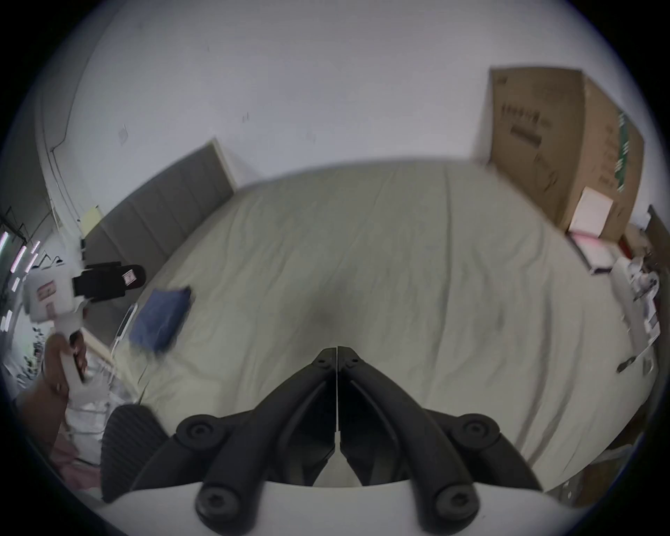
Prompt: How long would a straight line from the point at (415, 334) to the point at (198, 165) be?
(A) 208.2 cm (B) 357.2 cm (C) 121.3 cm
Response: (C) 121.3 cm

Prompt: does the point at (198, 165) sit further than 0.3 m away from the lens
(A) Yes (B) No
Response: (A) Yes

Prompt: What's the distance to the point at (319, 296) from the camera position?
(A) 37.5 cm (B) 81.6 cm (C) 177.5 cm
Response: (A) 37.5 cm

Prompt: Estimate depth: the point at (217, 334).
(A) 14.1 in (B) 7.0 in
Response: (A) 14.1 in

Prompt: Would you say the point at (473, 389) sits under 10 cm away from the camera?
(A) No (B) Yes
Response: (A) No

